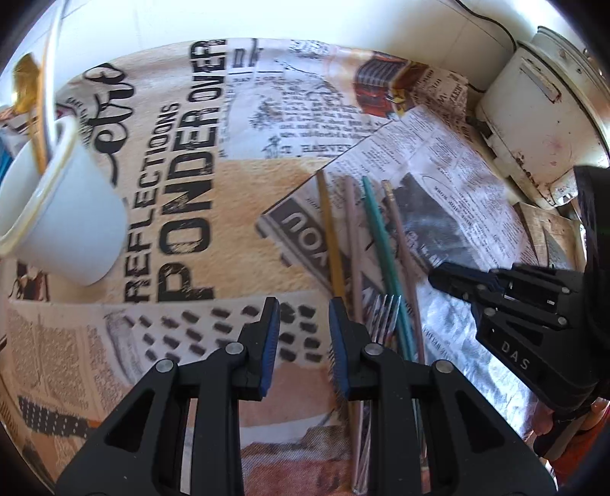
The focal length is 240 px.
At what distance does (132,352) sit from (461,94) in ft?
1.525

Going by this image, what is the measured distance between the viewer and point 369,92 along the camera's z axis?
0.258 metres

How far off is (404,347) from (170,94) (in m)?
0.348

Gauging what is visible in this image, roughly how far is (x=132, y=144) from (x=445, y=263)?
0.301 m

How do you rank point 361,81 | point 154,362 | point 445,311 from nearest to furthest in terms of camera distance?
1. point 154,362
2. point 445,311
3. point 361,81

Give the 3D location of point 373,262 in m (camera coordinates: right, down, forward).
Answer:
(0.050, 0.012, 0.166)

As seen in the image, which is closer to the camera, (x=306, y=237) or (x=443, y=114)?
(x=306, y=237)

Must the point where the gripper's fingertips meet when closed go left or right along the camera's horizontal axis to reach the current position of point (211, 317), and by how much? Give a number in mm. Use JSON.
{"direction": "left", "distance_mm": 59}

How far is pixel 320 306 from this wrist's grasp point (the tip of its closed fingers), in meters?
0.021

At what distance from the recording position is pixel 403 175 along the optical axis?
20.5 centimetres

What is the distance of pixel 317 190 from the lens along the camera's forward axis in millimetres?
180

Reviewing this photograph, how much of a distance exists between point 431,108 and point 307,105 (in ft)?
0.700

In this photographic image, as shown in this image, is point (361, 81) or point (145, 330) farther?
point (361, 81)

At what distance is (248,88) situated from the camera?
220 millimetres

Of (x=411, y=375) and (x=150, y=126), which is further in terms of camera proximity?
(x=150, y=126)

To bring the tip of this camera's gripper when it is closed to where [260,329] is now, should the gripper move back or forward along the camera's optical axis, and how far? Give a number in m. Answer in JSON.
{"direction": "back", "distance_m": 0.040}

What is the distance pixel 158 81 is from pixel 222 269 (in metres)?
0.262

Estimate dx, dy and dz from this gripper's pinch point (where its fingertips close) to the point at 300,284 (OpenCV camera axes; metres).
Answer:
(-0.003, -0.009, 0.021)

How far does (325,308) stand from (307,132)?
0.520 ft

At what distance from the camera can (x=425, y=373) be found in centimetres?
6.4

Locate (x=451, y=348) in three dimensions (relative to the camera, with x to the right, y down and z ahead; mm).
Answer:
(119, 84, 152)

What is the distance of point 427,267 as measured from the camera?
0.171 metres

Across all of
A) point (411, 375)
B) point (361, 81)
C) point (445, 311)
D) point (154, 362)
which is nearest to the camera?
point (411, 375)

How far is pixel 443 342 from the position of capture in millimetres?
153

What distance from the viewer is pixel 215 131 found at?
18.8 cm

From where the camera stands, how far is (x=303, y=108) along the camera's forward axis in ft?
0.717

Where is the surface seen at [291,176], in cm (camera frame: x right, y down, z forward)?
(-1.1, -5.6, 18.2)
